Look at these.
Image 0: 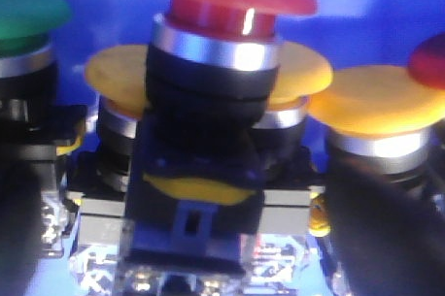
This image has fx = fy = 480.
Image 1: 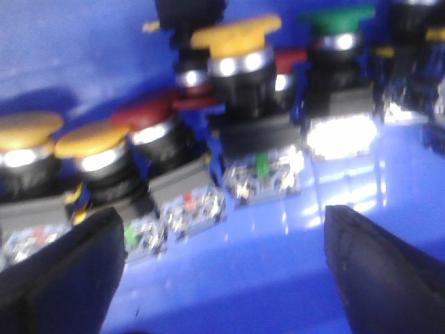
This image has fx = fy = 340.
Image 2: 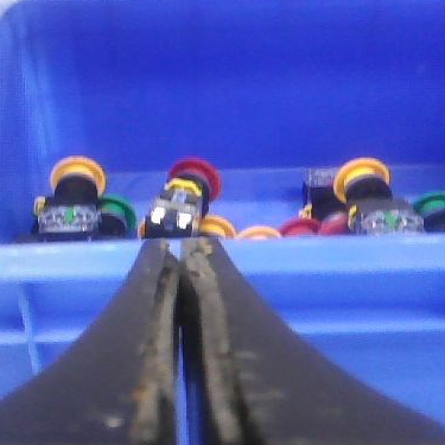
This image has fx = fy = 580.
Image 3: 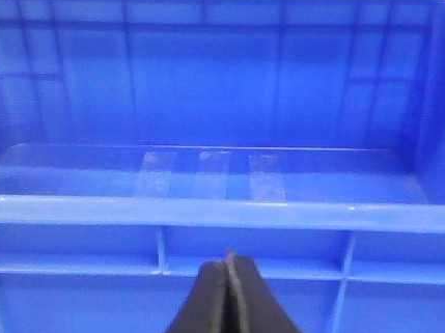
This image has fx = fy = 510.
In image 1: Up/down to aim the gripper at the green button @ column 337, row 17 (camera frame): Up.
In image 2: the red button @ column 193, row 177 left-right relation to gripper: Right.
